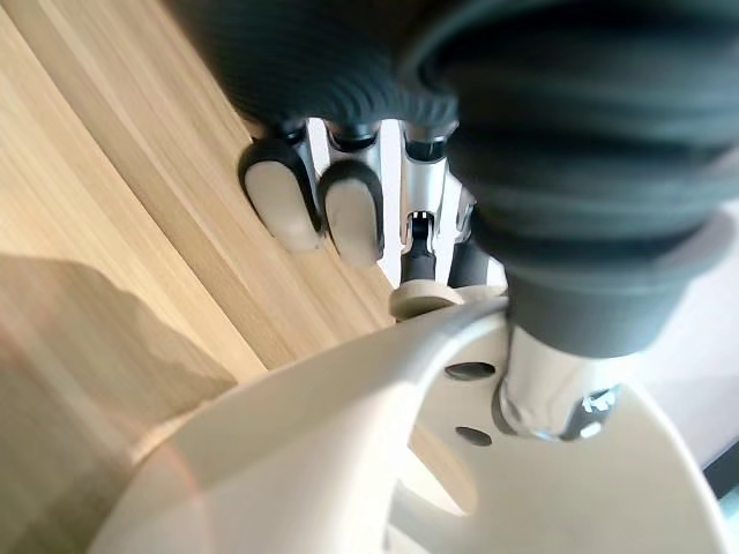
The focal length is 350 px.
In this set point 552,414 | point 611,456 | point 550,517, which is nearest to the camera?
point 552,414

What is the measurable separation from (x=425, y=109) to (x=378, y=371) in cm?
5.2

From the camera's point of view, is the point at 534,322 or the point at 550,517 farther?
the point at 550,517

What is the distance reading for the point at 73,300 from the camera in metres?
0.091

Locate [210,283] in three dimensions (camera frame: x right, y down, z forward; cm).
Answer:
(-6.1, -0.1, 12.5)

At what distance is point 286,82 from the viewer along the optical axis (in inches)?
2.56

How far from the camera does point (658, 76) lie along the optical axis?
1.51 inches

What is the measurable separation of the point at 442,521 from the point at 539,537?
0.129 feet

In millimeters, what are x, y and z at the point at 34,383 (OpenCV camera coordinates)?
(-80, 23, 79)

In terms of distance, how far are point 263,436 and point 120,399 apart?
4.8 centimetres

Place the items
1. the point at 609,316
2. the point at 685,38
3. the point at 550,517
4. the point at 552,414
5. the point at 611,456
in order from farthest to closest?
1. the point at 550,517
2. the point at 611,456
3. the point at 552,414
4. the point at 609,316
5. the point at 685,38

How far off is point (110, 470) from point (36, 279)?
5.1 cm

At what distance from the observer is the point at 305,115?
7.6 centimetres

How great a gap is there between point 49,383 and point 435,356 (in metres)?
0.091

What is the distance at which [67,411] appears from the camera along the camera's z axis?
0.082m

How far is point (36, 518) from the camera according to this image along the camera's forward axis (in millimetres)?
72

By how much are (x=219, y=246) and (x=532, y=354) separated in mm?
109

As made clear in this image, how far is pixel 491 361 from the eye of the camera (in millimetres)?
81

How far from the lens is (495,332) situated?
0.074m

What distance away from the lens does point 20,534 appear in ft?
0.229

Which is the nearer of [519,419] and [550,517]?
[519,419]

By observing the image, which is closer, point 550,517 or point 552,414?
point 552,414

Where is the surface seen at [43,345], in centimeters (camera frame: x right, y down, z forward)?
(-8.1, 1.5, 8.3)
